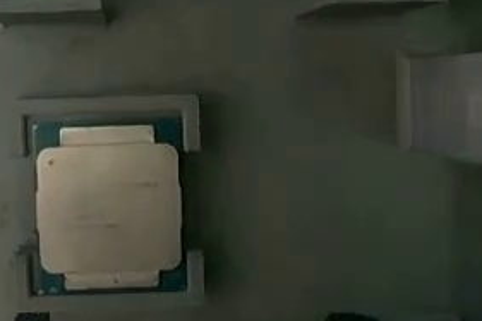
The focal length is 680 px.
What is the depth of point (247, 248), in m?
0.219
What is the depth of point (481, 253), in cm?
22.2
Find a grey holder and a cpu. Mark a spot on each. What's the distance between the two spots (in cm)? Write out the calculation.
Grey holder: at (189, 119), depth ≈ 20.6 cm
Cpu: at (107, 205), depth ≈ 20.3 cm
Gap across the image ≈ 3.5 cm
Depth gap = 20.6 − 20.3 = 0.3 cm
Distance = √(gap across the image² + depth gap²) = √(3.5² + 0.3²) = 3.5 cm
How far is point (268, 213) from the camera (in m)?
0.219
